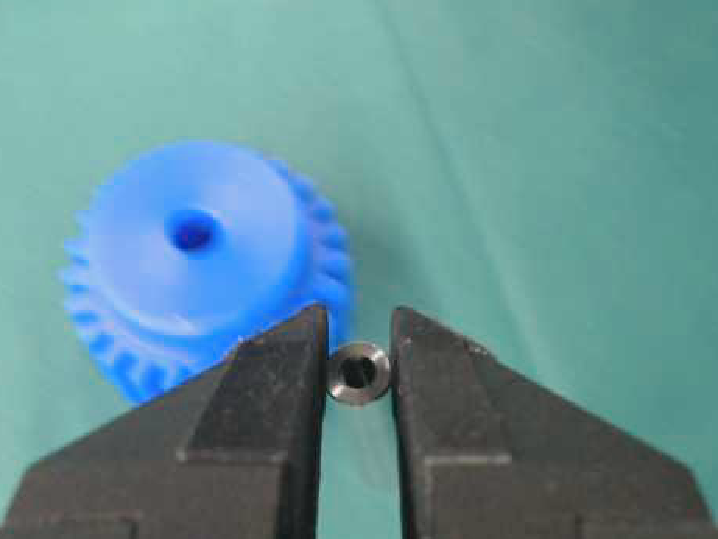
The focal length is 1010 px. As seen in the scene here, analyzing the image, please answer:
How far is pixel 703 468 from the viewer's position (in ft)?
0.900

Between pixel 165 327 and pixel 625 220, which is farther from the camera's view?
pixel 625 220

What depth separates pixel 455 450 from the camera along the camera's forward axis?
10.0cm

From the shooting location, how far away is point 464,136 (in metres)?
0.337

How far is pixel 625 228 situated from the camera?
1.034 ft

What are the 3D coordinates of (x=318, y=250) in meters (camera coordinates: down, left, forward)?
(-0.005, 0.011, 0.276)

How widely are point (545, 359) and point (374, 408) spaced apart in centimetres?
5.2

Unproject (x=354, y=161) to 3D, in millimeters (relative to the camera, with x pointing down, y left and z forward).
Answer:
(-36, 2, 334)

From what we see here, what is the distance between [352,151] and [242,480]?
0.825 feet

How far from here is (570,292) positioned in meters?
0.305

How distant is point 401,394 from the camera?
0.130 metres

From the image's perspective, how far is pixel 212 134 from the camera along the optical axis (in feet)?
1.123

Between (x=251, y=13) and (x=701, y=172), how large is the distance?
167 millimetres

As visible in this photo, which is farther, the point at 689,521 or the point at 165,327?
the point at 165,327

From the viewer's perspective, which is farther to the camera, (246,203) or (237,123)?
(237,123)

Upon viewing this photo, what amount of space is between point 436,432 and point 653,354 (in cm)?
20.2

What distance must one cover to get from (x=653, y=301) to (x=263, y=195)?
0.120 meters

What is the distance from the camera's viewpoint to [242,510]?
0.087 meters

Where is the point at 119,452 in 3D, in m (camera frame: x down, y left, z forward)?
(0.017, 0.023, 0.096)

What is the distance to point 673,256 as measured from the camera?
0.309 metres

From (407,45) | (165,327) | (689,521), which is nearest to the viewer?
(689,521)

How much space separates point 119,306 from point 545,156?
0.492ft

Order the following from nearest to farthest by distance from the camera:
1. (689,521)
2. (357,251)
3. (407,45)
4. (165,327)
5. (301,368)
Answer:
(689,521), (301,368), (165,327), (357,251), (407,45)
